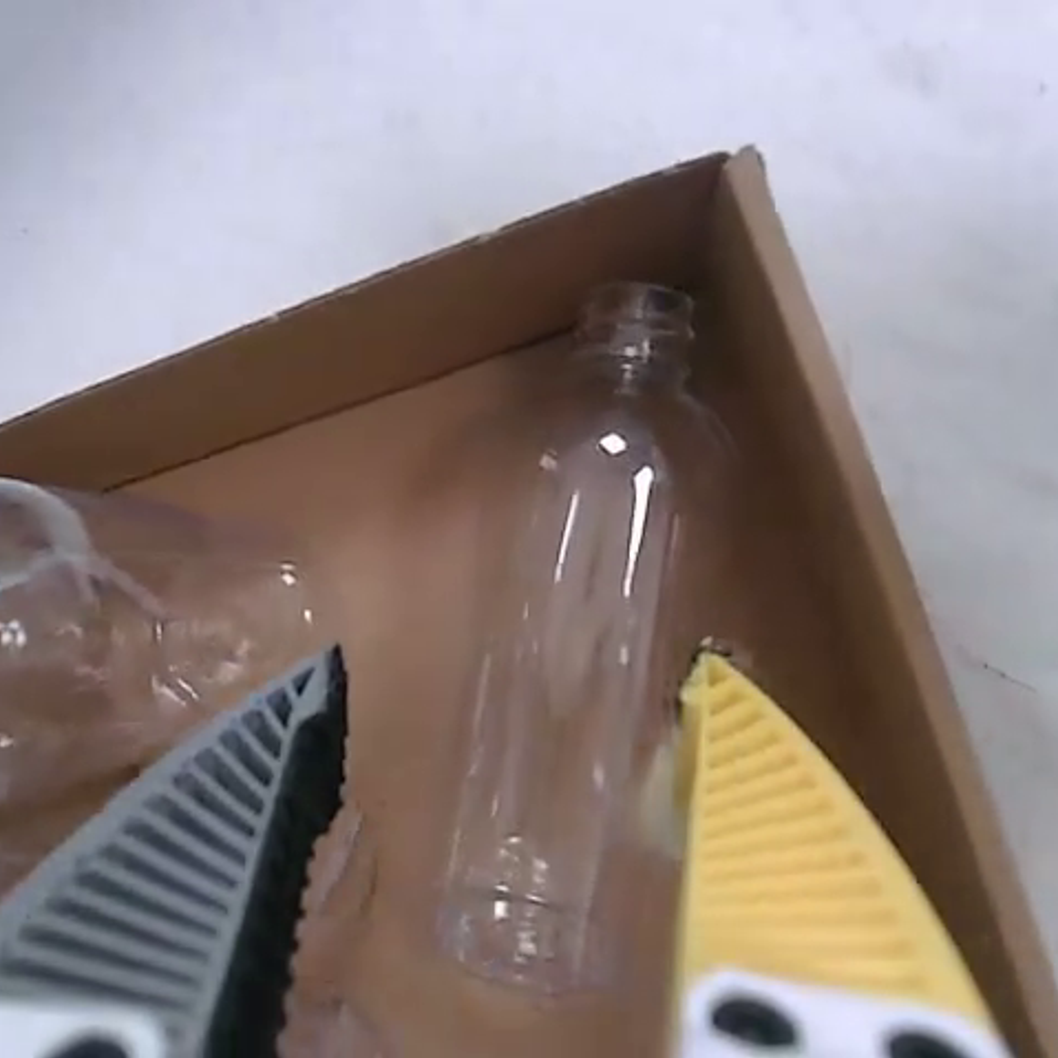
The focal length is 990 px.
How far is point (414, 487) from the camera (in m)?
0.202
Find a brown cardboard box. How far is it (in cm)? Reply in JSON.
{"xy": [301, 420], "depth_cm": 20.8}
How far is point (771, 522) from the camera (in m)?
0.184
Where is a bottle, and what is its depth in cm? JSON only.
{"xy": [595, 498], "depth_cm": 19.0}
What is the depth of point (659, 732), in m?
0.183
